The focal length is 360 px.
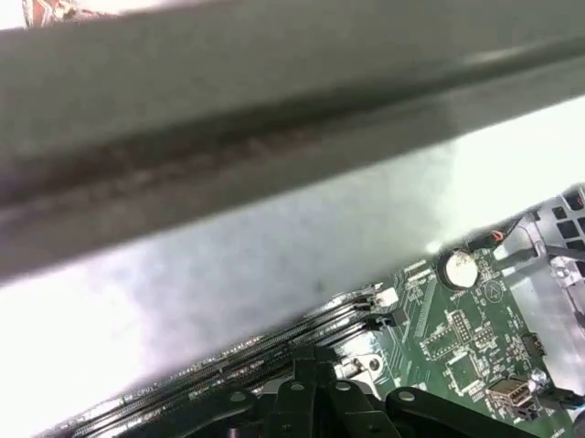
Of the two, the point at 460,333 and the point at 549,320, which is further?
the point at 549,320

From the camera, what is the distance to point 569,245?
0.232 metres

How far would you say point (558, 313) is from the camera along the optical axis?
23.0 centimetres

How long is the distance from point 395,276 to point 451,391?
6.5 cm

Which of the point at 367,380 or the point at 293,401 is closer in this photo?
the point at 293,401

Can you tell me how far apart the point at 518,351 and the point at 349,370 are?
0.345 feet

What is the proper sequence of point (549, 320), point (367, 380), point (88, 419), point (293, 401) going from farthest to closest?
point (549, 320) → point (367, 380) → point (88, 419) → point (293, 401)

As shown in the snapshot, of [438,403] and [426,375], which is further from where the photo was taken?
[426,375]

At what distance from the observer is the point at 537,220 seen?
0.805 ft

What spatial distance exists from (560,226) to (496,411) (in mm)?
127

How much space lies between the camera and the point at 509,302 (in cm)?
20.7

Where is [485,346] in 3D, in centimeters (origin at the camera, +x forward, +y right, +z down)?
(19.6, 10.6, 6.7)

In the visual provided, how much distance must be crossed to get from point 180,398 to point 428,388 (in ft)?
0.394

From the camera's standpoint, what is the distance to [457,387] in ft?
0.610

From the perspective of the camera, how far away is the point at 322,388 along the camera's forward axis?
0.106m

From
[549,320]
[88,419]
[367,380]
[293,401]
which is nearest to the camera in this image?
[293,401]

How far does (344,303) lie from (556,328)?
0.154 metres

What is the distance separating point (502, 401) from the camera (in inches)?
7.47

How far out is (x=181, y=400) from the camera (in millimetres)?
151

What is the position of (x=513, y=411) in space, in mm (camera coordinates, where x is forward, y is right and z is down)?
(190, 118, 100)

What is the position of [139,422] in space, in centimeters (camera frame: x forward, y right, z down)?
(14.5, -6.1, 8.0)

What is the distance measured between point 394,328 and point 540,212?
0.474 feet

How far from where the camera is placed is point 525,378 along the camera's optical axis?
0.626 feet
